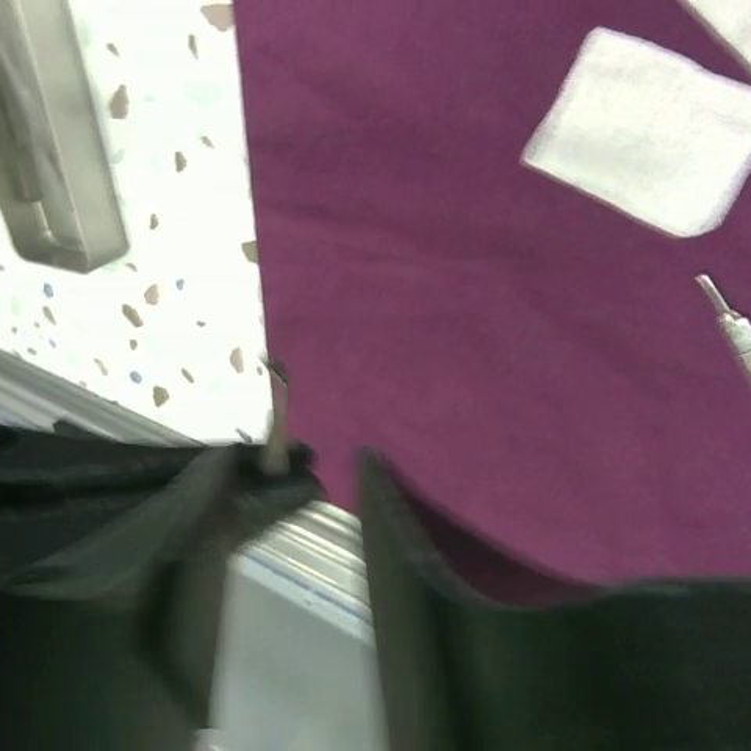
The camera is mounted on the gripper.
In the real world, how wide is the small white gauze square @ (657, 136)? roughly 6.6 centimeters
Give me the range from the camera to the cloth @ (481, 324). roughly 27.8 centimeters
